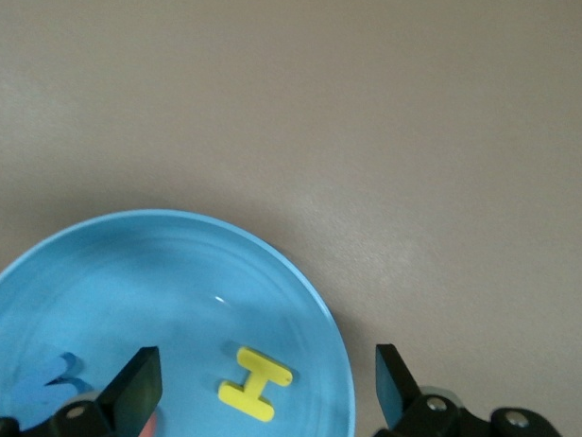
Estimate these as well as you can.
**Question:** Taking depth into account, what's the distance between point column 267, row 252 and the plate at column 178, row 272? Answer in a sentence.
**Answer:** I'd say 55mm.

**Question:** How distant is point column 159, row 53 from point column 474, row 335? Tell me briefly.
**Answer:** ~246mm

**Question:** What's the depth to the plate at column 178, row 272? Answer in a sentence.
**Answer:** I'd say 200mm.

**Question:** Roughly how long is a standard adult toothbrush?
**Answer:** About 19 centimetres

**Question:** Estimate how far from the lens point column 159, row 53 is. Answer in a sentence.
**Answer:** The camera is 211mm from point column 159, row 53.

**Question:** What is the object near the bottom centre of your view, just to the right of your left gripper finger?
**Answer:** It's a yellow piece shaped like a letter I or H.

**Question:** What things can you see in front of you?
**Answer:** A round dish, plastic shapes, gripper fingers, a plain surface

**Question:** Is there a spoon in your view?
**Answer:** No, I don't see a spoon.

